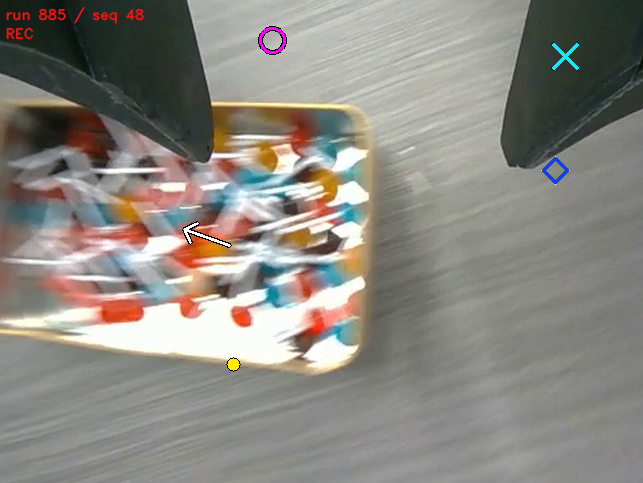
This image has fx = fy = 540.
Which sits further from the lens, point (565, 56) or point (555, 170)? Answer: point (555, 170)
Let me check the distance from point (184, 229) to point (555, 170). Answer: 19.1 cm
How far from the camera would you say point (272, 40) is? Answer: 30.0 cm
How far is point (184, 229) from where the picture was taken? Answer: 28.6 cm
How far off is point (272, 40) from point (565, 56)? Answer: 22.6 cm
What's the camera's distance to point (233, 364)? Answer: 28.6 cm
